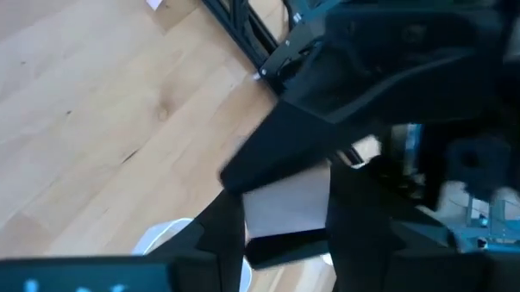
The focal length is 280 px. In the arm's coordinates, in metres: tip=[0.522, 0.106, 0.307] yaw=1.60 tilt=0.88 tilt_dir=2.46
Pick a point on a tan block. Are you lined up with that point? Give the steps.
Tan block: at (285, 207)
Going straight down, the gripper lands at: (281, 200)
Offset right in the image ~ -0.008 m
Offset up in the image ~ -0.004 m
Image right, in the arm's axes = (cos(yaw), sin(yaw)) = (cos(1.60), sin(1.60)) = (-0.029, 1.000)
Image up, in the arm's axes = (-sin(yaw), cos(yaw)) = (-1.000, -0.029)
Move = offset right * image right + offset up * image up = -0.008 * (-0.029, 1.000) + (-0.004) * (-1.000, -0.029) = (0.004, -0.008) m
Target = tip + move = (0.522, 0.106) + (0.004, -0.008) = (0.526, 0.098) m
Length of the move = sqrt(0.004**2 + (-0.008)**2) = 0.009 m
Lined up (within 0.02 m)? 0.009 < 0.02, so yes
